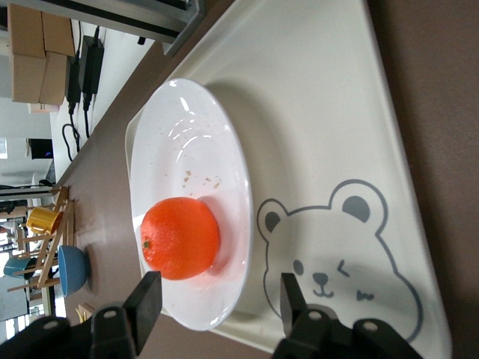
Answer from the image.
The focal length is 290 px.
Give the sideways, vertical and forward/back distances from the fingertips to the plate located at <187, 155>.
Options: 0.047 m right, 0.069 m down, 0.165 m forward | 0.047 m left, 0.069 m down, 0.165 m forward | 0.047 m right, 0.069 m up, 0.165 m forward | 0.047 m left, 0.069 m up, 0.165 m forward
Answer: 0.047 m left, 0.069 m up, 0.165 m forward
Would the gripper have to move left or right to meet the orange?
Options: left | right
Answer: left
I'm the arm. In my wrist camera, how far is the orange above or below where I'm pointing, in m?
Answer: 0.008 m up
